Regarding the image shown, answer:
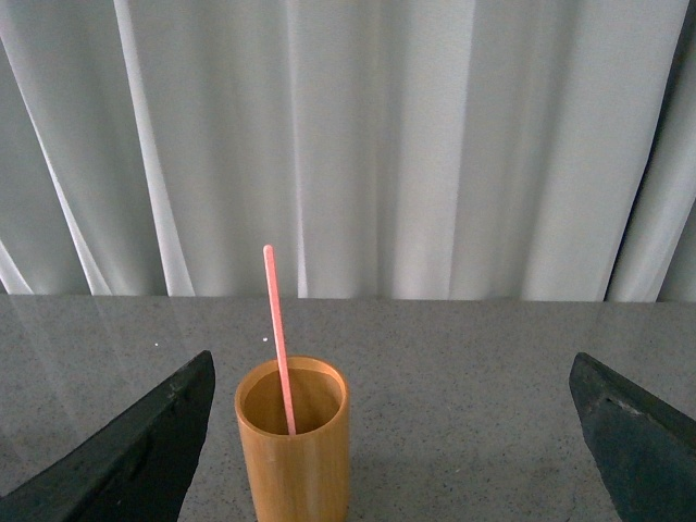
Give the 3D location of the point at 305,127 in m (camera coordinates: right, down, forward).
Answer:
(-0.051, -0.165, 0.513)

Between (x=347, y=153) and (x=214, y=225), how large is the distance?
21.3 centimetres

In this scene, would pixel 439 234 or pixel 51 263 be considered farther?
pixel 51 263

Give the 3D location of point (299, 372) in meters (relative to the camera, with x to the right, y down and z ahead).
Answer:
(-0.039, 0.084, 0.342)

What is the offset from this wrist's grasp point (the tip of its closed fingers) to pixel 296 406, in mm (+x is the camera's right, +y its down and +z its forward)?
(-51, 93, 258)

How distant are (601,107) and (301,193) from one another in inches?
14.65

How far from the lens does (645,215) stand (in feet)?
1.872

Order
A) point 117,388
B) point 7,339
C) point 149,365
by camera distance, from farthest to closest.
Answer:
point 7,339
point 149,365
point 117,388

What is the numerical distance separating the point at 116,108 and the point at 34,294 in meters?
0.335

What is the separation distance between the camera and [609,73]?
0.482m

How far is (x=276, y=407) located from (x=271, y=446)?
0.217ft

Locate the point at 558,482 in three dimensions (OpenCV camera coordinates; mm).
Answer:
(188, 194, 385)

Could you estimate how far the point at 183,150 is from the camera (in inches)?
21.18

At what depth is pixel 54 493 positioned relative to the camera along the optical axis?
0.060 meters

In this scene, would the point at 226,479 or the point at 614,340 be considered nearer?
the point at 226,479

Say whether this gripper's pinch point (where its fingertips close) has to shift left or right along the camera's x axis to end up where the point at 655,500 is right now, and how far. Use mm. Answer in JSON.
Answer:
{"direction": "right", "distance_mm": 46}

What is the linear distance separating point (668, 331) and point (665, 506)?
622mm

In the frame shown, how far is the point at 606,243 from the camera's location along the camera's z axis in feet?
1.927

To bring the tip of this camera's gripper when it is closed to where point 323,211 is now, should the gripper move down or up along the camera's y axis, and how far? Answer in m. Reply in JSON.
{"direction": "up", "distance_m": 0.096}

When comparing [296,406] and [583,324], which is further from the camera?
[583,324]

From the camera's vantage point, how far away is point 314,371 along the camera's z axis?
0.338m

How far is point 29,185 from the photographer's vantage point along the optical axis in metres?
0.596

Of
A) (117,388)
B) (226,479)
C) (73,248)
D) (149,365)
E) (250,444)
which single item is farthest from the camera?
(73,248)

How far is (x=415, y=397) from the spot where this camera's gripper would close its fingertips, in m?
0.399

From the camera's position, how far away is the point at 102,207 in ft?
1.939

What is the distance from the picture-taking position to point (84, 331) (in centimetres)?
59.0

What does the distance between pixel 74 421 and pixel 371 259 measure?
41.0 cm
